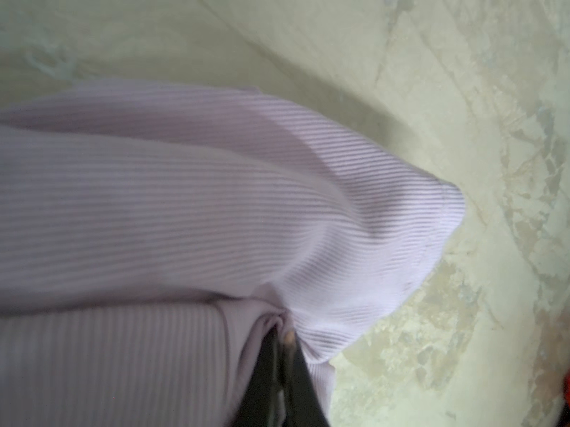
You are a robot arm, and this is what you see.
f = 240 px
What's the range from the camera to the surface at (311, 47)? 106 mm
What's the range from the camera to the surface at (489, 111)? 163 mm
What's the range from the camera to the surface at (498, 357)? 213 mm
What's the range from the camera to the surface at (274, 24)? 98 mm
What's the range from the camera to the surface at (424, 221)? 98 mm
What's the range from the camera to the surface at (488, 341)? 203 mm
